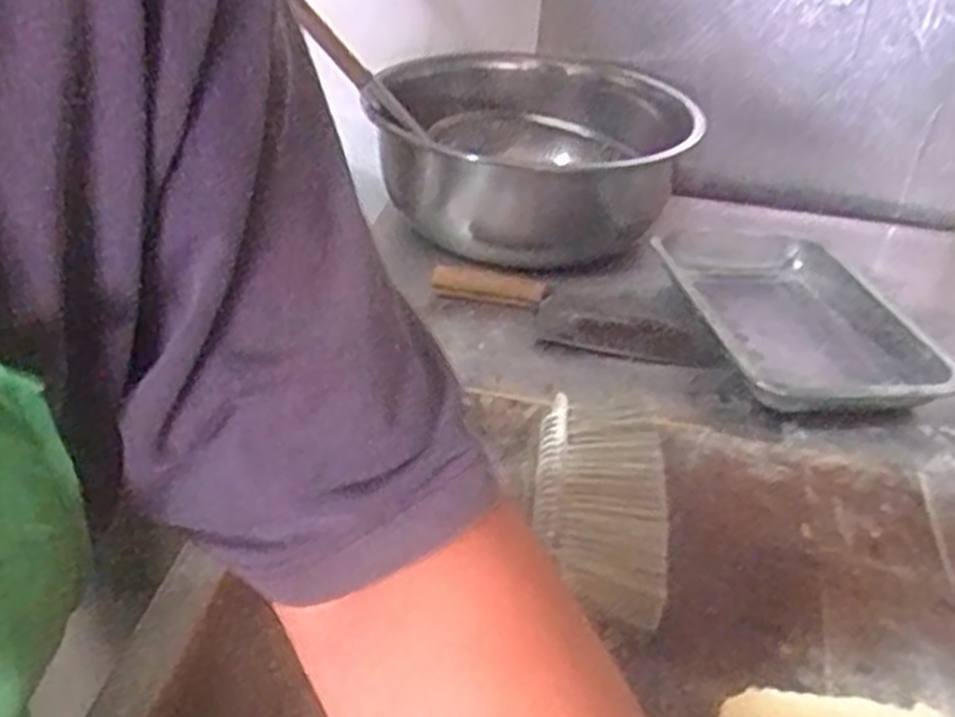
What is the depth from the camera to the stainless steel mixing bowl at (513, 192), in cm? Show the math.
Opposite edges: (360, 102), (703, 137)
True size across the line of sight ≈ 38.9 cm
Apparent size = √((703 − 360)² + (137 − 102)²) = 345 px
Focal length ≈ 940 px
Distance from the camera = focal length × true size / apparent size = 940 × 38.9 / 345 = 106.0 cm
